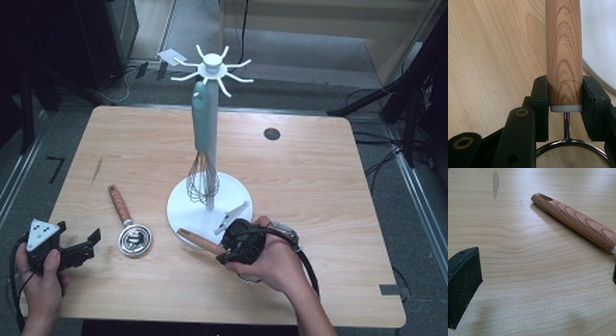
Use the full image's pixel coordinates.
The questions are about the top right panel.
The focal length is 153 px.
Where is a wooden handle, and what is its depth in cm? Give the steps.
Location: (564, 52)
Edges: (547, 53), (581, 52)
Size in pixels = sqrt((581 - 547)^2 + (53 - 52)^2) = 34 px
Physical size: about 2.2 cm
Distance from the camera = focal length * physical size / size in pixels = 153 * 2.2 / 34 = 9.9 cm
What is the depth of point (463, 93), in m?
0.154
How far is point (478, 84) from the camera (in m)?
0.153
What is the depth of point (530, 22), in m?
0.155
